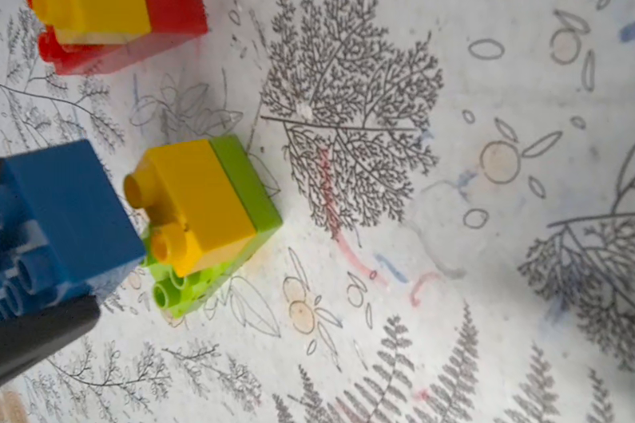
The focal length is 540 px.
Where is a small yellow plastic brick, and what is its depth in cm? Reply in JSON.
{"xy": [179, 187], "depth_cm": 14.6}
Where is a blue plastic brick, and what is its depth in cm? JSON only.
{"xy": [57, 247], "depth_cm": 11.9}
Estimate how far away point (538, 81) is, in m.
0.109
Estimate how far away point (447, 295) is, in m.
0.132
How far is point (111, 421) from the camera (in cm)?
26.7
